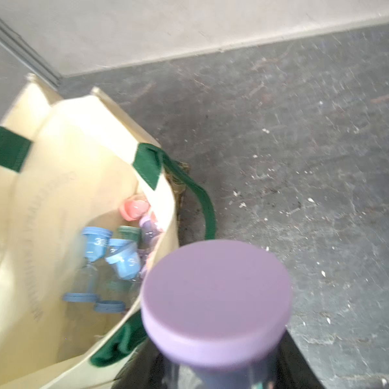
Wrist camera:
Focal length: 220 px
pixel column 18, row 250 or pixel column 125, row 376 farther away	pixel column 18, row 250
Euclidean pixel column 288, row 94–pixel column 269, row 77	5.9 cm
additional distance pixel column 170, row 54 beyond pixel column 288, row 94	17.2 cm
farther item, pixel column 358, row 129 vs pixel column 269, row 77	pixel column 269, row 77
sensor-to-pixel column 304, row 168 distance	35.2 cm
